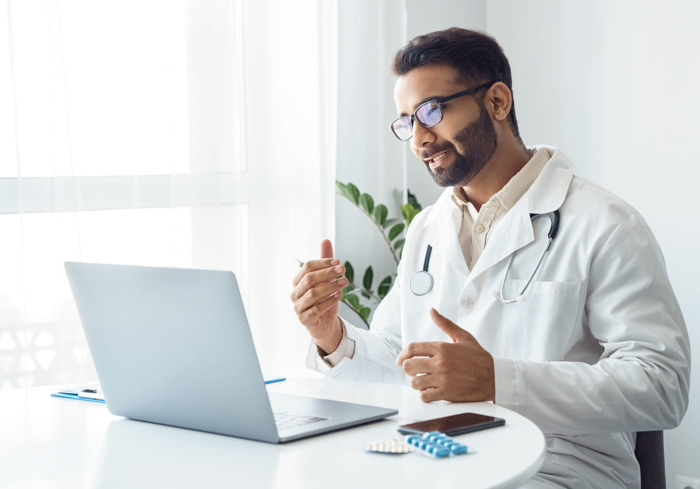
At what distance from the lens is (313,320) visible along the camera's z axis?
58.7 inches

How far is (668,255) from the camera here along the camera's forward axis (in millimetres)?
2535

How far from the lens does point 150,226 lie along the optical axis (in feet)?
7.50

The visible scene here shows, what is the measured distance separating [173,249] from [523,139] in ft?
5.64

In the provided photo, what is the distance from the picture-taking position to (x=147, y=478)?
846 mm

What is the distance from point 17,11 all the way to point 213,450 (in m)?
1.59

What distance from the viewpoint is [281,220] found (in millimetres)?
2631

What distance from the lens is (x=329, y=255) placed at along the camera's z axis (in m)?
1.53

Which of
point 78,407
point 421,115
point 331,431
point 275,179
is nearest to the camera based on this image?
point 331,431

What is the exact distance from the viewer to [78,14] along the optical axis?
2078 millimetres

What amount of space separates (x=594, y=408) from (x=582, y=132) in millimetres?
1853

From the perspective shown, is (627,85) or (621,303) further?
(627,85)

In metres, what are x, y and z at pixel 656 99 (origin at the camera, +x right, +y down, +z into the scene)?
(1.12, -0.53, 2.53)

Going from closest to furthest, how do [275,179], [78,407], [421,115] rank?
1. [78,407]
2. [421,115]
3. [275,179]

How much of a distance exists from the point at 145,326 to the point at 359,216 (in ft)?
6.49

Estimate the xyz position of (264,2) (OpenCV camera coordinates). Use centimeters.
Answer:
(-31, -89, 254)

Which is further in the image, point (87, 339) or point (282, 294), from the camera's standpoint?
point (282, 294)

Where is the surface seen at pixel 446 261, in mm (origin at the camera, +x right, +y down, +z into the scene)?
(235, 42, 1671)

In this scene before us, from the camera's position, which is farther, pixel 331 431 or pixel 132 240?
pixel 132 240

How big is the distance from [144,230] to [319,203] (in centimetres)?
72

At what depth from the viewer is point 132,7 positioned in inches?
86.5

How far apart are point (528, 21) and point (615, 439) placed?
7.28 ft

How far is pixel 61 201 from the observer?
206 cm
